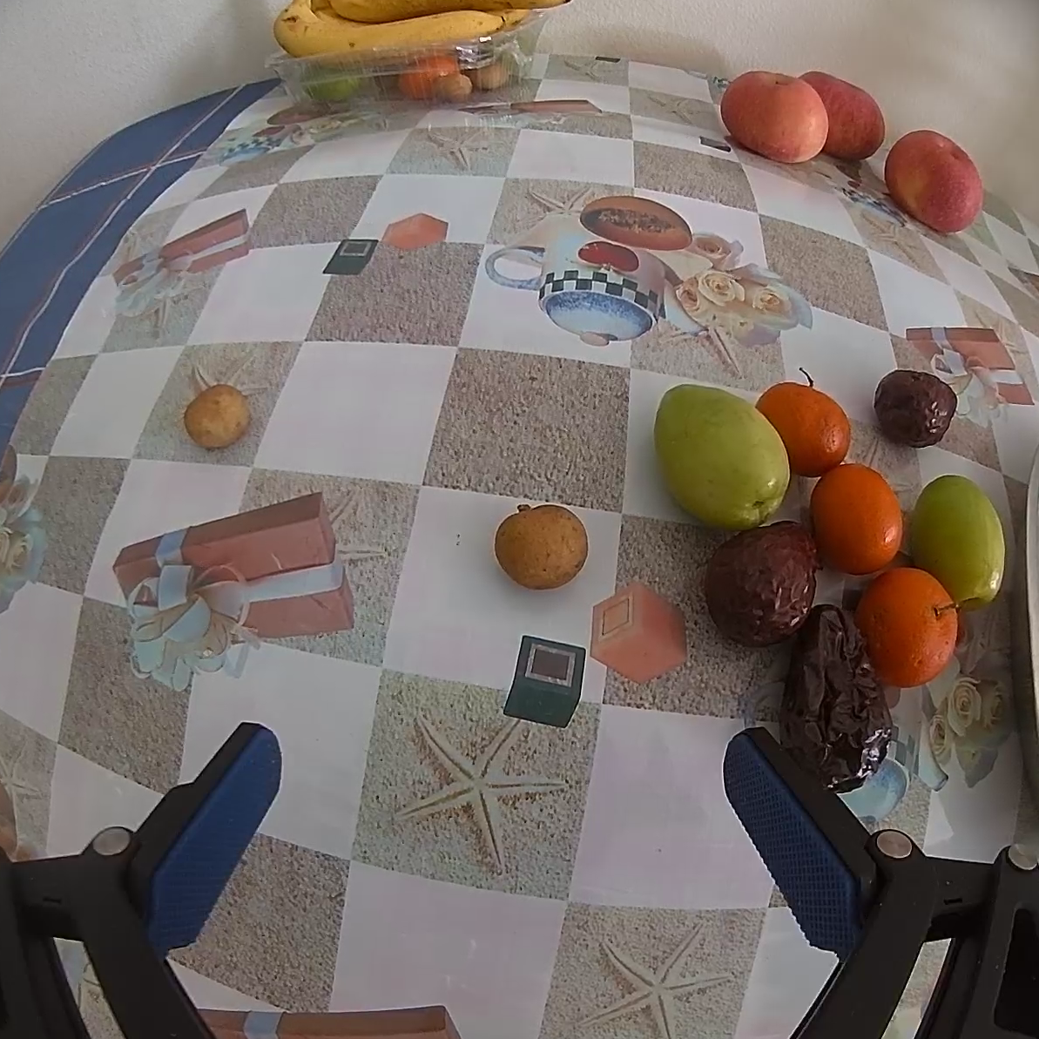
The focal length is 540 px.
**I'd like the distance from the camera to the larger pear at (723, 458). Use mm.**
139

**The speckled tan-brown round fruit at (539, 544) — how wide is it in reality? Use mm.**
26

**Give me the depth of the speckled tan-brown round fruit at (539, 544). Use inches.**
5.7

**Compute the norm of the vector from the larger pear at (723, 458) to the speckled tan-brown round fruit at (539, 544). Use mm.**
58

